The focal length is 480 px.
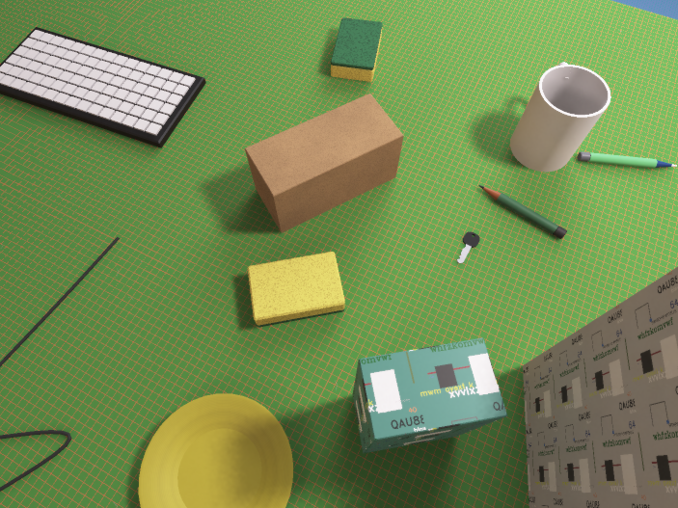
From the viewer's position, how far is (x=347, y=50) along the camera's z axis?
2.314ft

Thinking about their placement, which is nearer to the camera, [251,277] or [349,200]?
[251,277]

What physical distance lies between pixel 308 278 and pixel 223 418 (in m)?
0.17

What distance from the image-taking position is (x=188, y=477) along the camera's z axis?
48.5 cm

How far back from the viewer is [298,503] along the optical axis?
47.9cm

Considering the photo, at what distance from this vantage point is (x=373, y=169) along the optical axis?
59.5 centimetres

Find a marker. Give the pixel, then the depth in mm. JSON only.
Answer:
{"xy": [622, 160], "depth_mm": 644}

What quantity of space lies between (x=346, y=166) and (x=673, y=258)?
0.42 meters

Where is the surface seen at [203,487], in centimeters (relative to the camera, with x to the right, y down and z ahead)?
(-13.6, 23.2, 48.1)

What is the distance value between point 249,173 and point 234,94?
14.3cm

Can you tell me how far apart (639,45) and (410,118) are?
39.3 cm

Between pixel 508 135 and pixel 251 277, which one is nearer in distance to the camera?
pixel 251 277

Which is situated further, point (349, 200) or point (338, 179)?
point (349, 200)

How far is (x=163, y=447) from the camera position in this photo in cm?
48.7

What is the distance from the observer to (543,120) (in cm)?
58.0

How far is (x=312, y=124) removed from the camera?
0.57 m

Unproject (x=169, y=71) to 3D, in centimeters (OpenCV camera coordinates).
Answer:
(-25.0, -26.9, 70.3)

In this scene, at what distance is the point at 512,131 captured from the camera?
67.8cm

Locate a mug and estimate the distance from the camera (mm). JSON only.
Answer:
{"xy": [553, 127], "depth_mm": 578}
